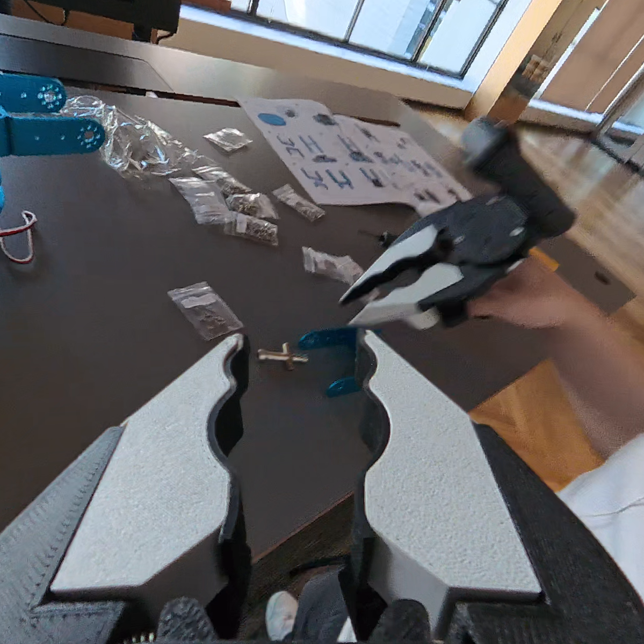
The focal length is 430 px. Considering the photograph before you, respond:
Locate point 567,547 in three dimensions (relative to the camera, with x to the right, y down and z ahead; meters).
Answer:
(0.039, 0.036, 0.066)

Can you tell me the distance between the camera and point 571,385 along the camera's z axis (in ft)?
1.38

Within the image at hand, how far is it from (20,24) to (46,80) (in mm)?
401

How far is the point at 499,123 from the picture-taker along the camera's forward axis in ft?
0.99

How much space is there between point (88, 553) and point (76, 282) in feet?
1.08

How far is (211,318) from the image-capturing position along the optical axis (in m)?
0.38

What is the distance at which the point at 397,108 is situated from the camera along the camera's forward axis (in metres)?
1.13

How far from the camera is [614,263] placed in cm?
478.7

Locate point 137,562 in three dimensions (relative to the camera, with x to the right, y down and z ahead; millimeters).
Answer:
(-29, 37, 61)

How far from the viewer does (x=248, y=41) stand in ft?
12.70

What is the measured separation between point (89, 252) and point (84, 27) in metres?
1.87

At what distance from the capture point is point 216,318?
380 mm

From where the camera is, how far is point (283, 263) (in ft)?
1.57

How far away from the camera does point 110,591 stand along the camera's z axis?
0.06m

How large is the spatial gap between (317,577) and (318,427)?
301mm

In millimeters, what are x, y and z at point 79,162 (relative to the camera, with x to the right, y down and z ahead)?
(-249, -157, 455)
